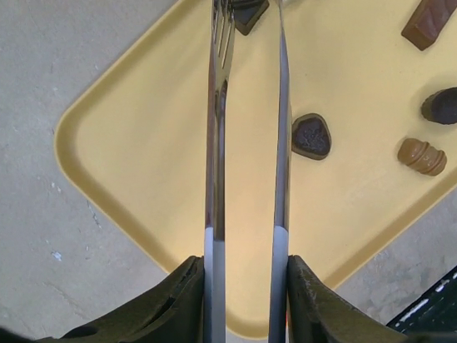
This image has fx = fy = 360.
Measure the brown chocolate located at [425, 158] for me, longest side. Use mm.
about 33 mm
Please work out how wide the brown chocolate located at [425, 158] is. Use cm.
about 2.0 cm
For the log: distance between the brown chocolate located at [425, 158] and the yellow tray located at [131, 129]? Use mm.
about 207 mm
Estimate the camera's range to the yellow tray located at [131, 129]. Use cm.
about 24.6 cm
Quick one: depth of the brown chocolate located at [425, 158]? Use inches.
about 10.0 in
